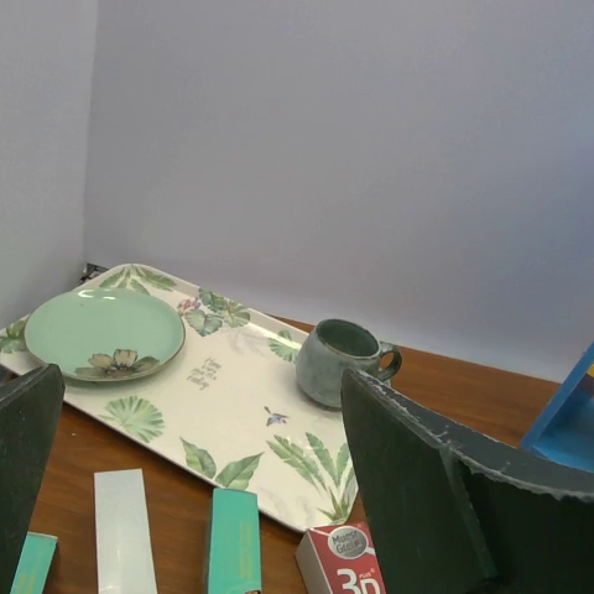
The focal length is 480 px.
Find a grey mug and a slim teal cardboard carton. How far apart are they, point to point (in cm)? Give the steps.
Grey mug: pixel (338, 345), depth ≈ 60.1 cm
Slim teal cardboard carton: pixel (234, 531), depth ≈ 38.5 cm
Difference across the image ≈ 18.5 cm
Depth difference = 60.1 - 38.5 = 21.6 cm
Distance = √(difference across the image² + depth difference²) = √(18.5² + 21.6²) = 28.4 cm
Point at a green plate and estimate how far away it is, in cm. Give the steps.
Position in the image: (104, 334)
Opposite edges: (25, 334), (185, 334)
Size in the image = 185 - 25 = 160 px
True size ≈ 19.4 cm
Depth = focal length × true size / size in the image = 480 × 19.4 / 160 = 58.2 cm
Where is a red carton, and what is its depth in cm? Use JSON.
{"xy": [335, 556], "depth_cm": 39.2}
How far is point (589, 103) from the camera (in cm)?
58.1
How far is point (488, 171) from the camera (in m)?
0.638
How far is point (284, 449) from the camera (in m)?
0.522
